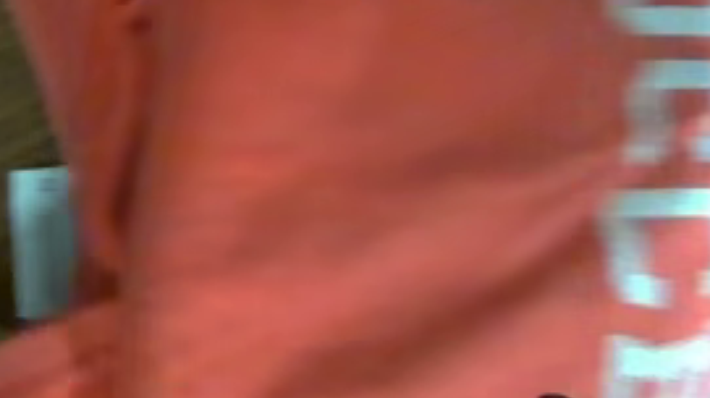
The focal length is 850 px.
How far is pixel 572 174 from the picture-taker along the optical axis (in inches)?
8.23

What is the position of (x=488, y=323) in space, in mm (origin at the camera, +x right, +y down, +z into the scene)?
(30, 28, 203)

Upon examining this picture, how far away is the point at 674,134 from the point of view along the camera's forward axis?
0.23 m

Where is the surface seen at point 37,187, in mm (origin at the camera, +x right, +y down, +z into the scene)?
(-69, -2, 179)

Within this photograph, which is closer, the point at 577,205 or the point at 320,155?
the point at 320,155

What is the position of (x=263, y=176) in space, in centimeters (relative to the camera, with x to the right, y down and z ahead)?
(-1.9, -0.5, 16.9)

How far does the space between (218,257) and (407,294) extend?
0.05 metres

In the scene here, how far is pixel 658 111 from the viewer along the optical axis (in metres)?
0.22

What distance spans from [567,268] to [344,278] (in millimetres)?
59

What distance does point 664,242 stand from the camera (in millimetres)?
226

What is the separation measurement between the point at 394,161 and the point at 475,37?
0.03 m

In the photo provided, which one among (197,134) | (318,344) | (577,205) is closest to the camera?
(197,134)

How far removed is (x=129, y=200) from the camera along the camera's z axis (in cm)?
16.8

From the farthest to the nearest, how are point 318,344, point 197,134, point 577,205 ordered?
point 577,205 → point 318,344 → point 197,134

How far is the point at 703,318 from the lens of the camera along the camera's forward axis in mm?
236

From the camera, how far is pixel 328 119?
17.4 centimetres

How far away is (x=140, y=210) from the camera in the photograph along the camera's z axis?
163 mm

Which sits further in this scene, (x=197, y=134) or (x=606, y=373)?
(x=606, y=373)

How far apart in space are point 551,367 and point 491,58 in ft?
0.25

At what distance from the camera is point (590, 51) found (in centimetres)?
20.9

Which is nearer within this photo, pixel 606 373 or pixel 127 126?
pixel 127 126

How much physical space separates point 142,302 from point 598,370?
11.6cm

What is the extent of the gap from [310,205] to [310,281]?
16 mm
